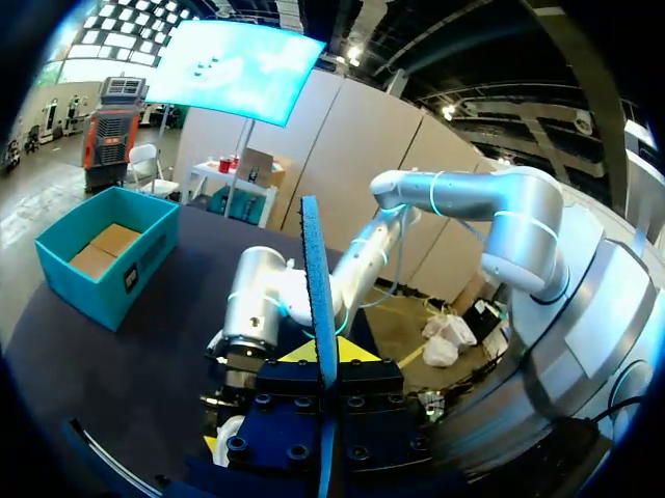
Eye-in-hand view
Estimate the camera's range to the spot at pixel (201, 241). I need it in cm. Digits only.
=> 64.8
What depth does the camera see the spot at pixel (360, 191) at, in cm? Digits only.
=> 203.7
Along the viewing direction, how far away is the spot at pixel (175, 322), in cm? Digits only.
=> 37.5
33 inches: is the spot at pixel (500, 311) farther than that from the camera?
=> Yep
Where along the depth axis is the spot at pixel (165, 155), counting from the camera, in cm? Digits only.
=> 318.7
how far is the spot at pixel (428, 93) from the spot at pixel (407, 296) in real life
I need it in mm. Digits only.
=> 5305
